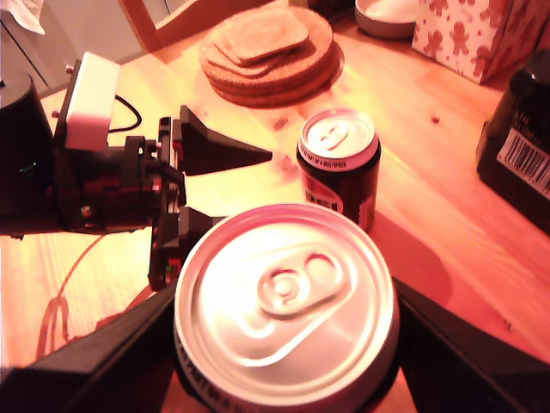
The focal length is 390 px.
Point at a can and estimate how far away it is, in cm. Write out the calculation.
Location: (287, 317)
Endpoints: (174, 309), (396, 306)
Size in pixels = √((396 − 174)² + (309 − 306)²) = 222 px
Actual size ≈ 5.5 cm
Distance from the camera = focal length × actual size ÷ size in pixels = 390 × 5.5 ÷ 222 = 9.7 cm
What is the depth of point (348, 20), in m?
0.59
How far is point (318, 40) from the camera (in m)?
0.51
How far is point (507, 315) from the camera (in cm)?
30.8
